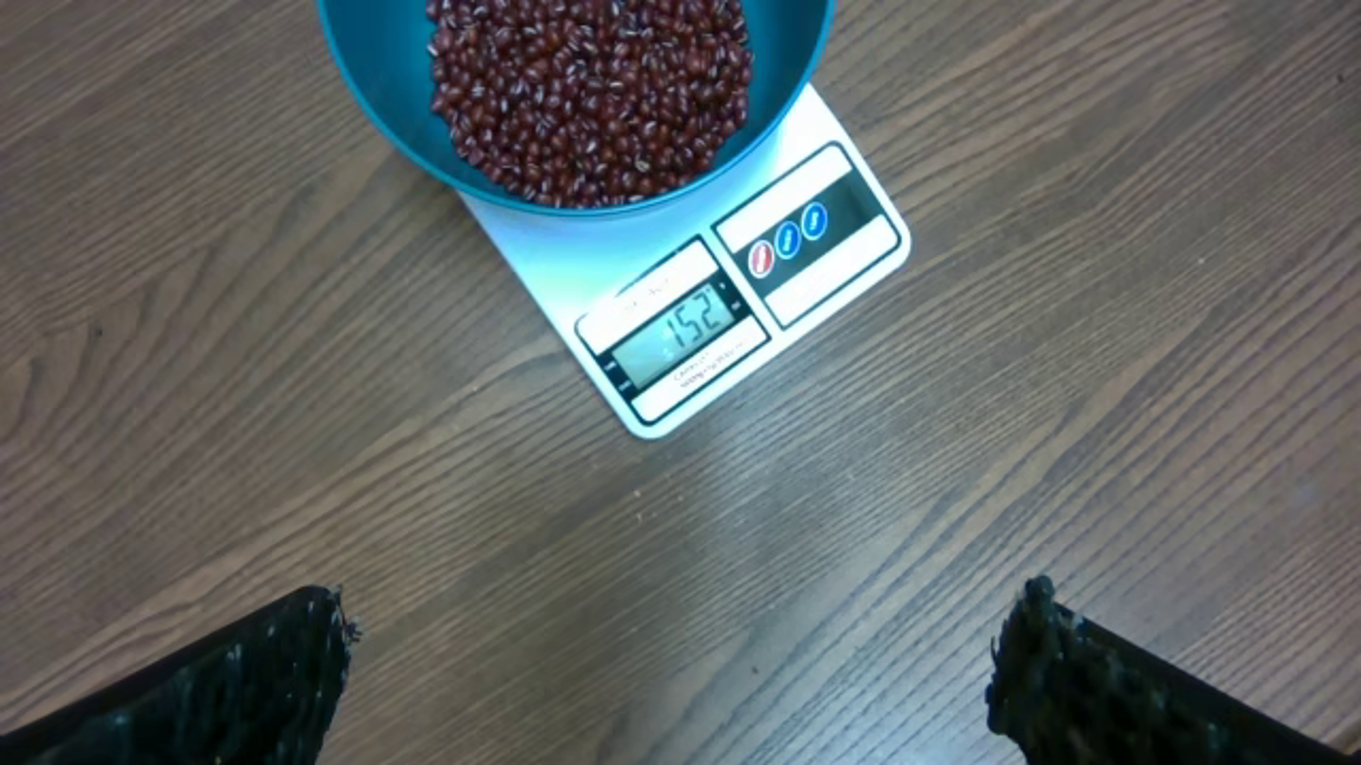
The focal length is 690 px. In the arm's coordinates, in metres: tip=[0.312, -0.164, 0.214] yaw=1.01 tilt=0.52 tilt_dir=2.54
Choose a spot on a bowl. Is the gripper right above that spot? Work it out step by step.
Bowl: at (383, 107)
Spot straight below the gripper: (671, 488)
Offset right in the picture: about -0.097 m
Offset up in the picture: about 0.134 m
Picture right, in the arm's axes = (cos(yaw), sin(yaw)) = (cos(1.01), sin(1.01)) = (0.532, 0.847)
Picture up, in the arm's axes = (-sin(yaw), cos(yaw)) = (-0.847, 0.532)
Move = offset right * picture right + offset up * picture up = -0.097 * (0.532, 0.847) + 0.134 * (-0.847, 0.532) = (-0.165, -0.011) m
Target = tip + move = (0.312, -0.164) + (-0.165, -0.011) = (0.147, -0.175) m
Distance to move = sqrt((-0.165)^2 + (-0.011)^2) = 0.165 m
Lined up (within 0.02 m)? 0.165 >= 0.02, so no
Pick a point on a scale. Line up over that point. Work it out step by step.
Scale: at (819, 268)
Spot straight below the gripper: (671, 488)
Offset right in the picture: about 0.065 m
Offset up in the picture: about 0.098 m
Picture right, in the arm's axes = (cos(yaw), sin(yaw)) = (cos(1.01), sin(1.01)) = (0.532, 0.847)
Picture up, in the arm's axes = (-sin(yaw), cos(yaw)) = (-0.847, 0.532)
Move = offset right * picture right + offset up * picture up = 0.065 * (0.532, 0.847) + 0.098 * (-0.847, 0.532) = (-0.048, 0.107) m
Target = tip + move = (0.312, -0.164) + (-0.048, 0.107) = (0.264, -0.057) m
Distance to move = sqrt((-0.048)^2 + 0.107^2) = 0.117 m
Lined up to begin with (within 0.02 m)? 0.117 >= 0.02, so no
